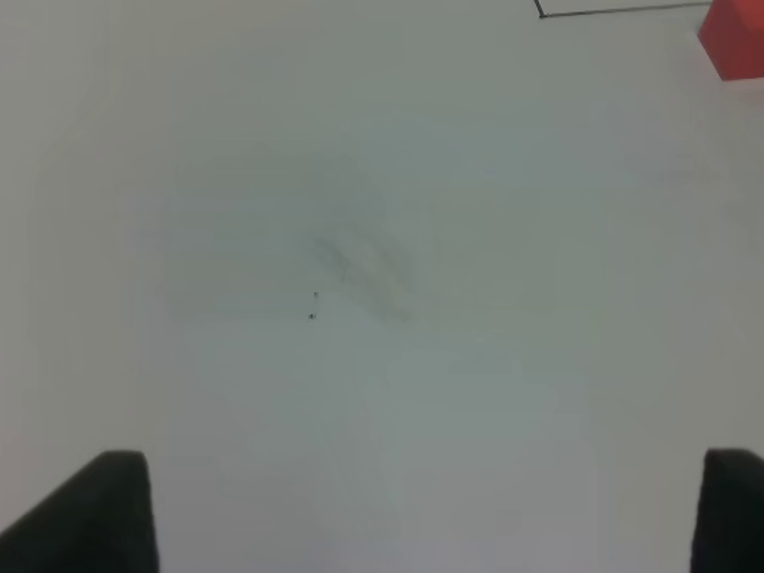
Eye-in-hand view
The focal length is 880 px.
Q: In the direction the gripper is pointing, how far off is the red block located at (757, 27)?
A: The red block located at (757, 27): 0.385 m.
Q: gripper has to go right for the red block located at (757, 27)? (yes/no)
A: yes
